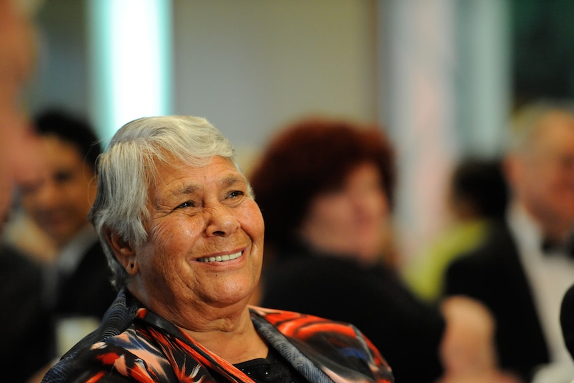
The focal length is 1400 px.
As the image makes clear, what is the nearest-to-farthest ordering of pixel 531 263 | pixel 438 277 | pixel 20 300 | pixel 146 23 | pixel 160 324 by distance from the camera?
pixel 160 324 → pixel 20 300 → pixel 531 263 → pixel 438 277 → pixel 146 23

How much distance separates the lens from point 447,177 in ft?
39.2

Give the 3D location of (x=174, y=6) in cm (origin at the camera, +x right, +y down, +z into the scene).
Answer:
(-92, -150, 1138)

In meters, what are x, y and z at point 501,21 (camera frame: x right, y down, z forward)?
(1.87, -1.48, 12.24)

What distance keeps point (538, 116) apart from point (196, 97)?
13.7 feet

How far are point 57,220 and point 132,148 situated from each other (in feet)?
11.9

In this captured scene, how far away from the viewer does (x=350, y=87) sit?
12195mm

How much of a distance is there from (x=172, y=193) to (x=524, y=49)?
9.44 meters

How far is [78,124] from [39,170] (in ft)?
1.16

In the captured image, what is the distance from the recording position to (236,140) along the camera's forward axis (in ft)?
38.1

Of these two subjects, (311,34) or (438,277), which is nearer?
(438,277)

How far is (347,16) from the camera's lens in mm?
12148

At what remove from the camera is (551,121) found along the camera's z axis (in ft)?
24.6

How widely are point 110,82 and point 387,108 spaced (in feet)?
8.39

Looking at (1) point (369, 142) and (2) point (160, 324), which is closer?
(2) point (160, 324)

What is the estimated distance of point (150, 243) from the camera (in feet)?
10.4

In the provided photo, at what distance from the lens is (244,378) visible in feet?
9.91

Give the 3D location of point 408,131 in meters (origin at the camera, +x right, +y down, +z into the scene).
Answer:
(1.05, -0.52, 12.09)

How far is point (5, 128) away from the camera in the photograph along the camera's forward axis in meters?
8.65

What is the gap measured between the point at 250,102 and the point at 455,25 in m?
1.93

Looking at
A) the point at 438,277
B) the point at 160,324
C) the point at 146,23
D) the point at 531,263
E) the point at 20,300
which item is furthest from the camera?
the point at 146,23

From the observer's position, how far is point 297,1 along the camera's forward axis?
1197 centimetres

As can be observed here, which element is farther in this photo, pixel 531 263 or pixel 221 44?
pixel 221 44
